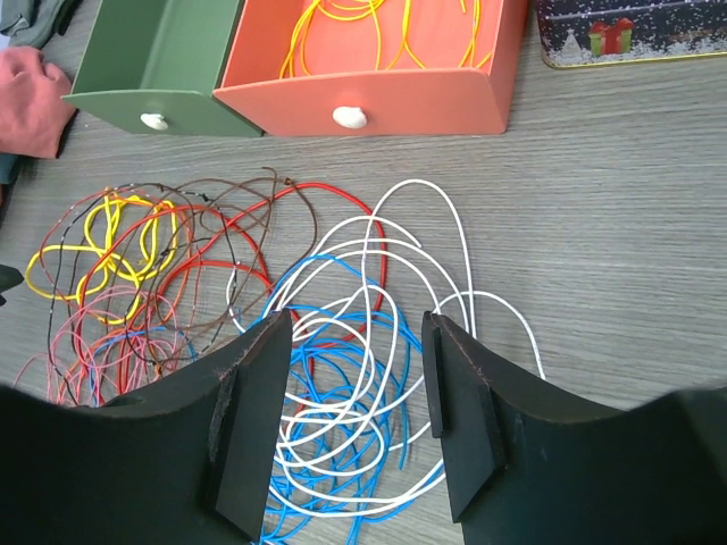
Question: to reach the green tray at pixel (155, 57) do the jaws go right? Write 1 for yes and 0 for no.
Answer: 0

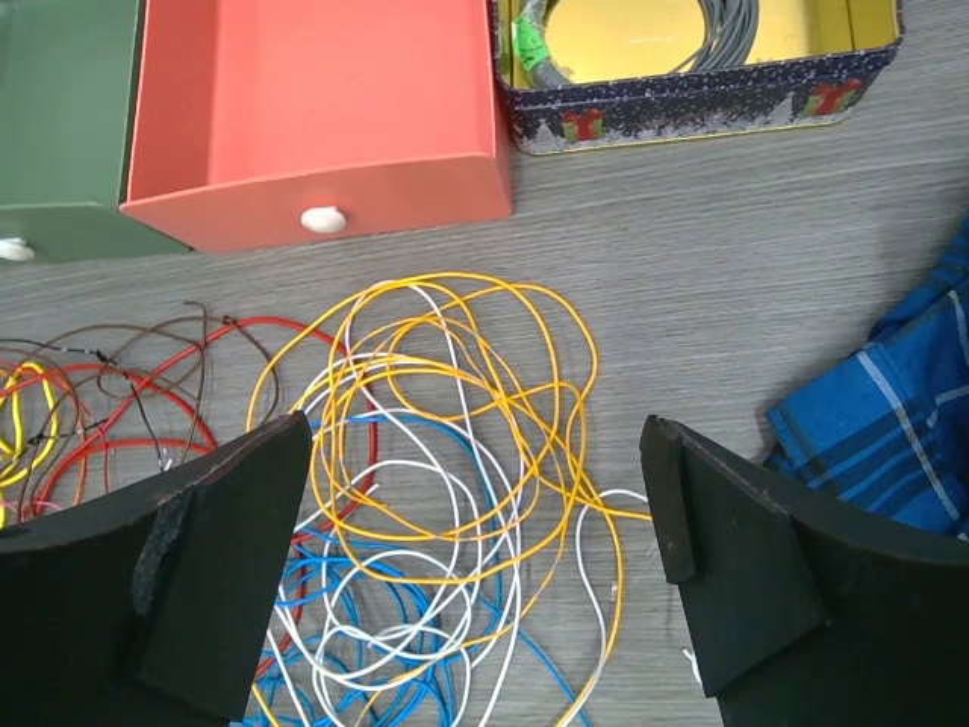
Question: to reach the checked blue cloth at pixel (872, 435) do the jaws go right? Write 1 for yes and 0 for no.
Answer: 1

